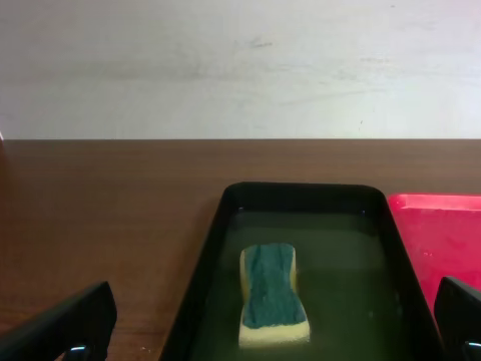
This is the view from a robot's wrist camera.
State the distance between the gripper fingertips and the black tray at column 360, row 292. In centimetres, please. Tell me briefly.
23.3 centimetres in a straight line.
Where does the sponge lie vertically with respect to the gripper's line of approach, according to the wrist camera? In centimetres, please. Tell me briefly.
Estimate: 13.1 centimetres down.
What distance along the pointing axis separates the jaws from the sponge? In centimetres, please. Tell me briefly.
Something like 9.9 centimetres.
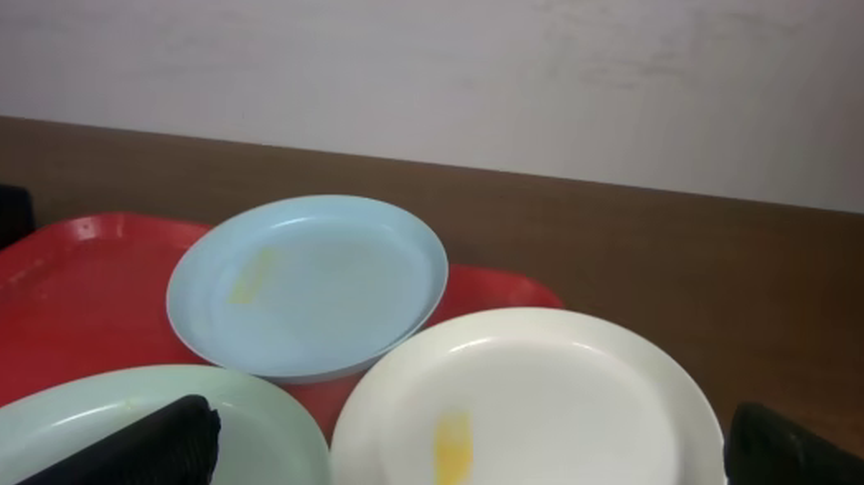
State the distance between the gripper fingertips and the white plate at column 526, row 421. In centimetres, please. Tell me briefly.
20.5 centimetres in a straight line.
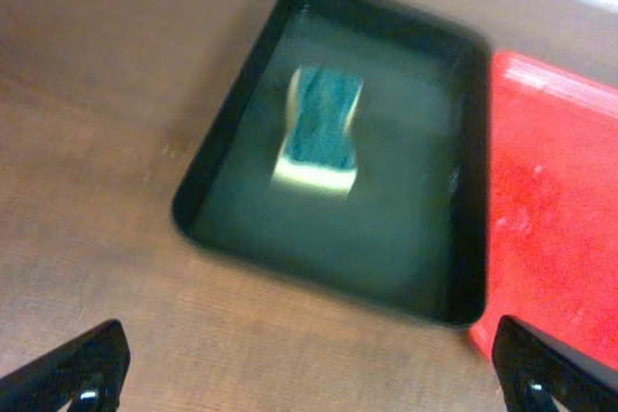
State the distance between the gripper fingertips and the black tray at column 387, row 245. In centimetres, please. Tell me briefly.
17.2 centimetres in a straight line.
